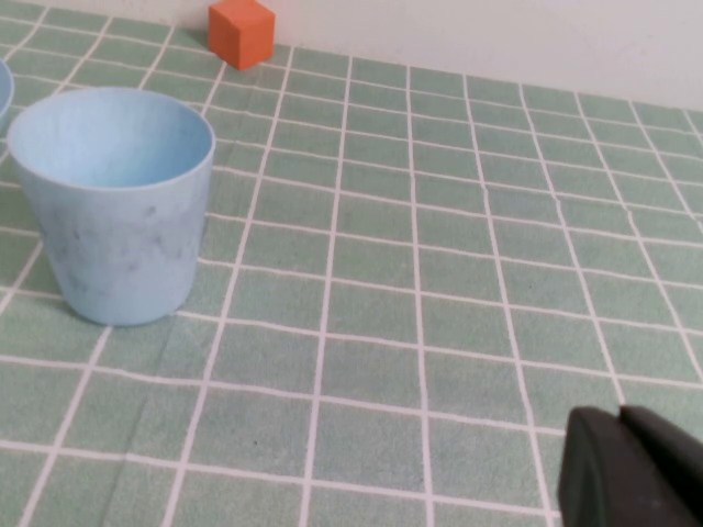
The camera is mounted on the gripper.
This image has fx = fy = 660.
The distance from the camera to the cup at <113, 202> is 25.8cm.
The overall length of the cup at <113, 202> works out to 10.9cm.
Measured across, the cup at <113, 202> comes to 7.3cm.
